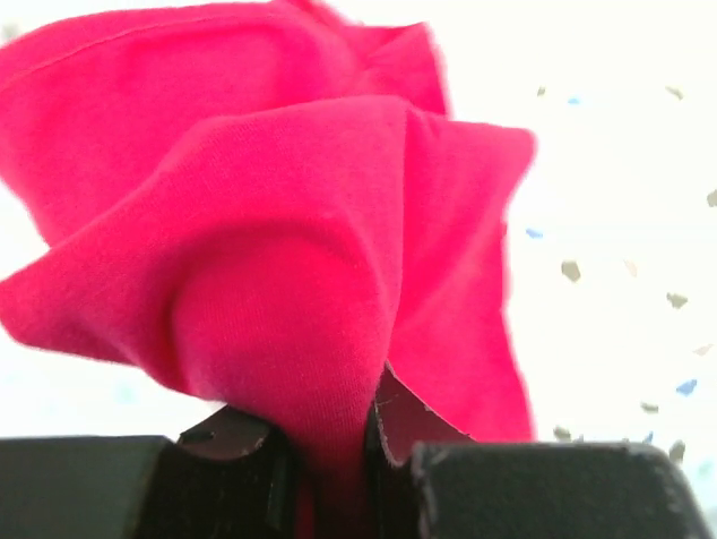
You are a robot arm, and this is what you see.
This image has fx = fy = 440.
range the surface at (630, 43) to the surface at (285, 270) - 28.7 centimetres
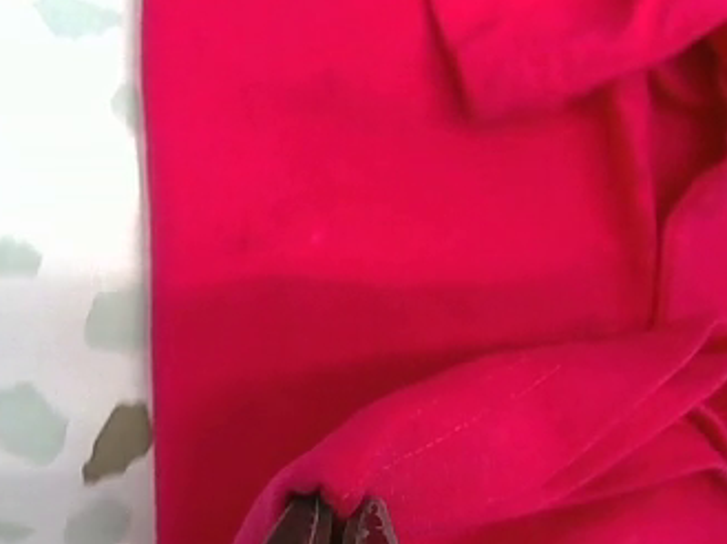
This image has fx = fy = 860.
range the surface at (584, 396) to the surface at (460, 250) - 4.6 centimetres
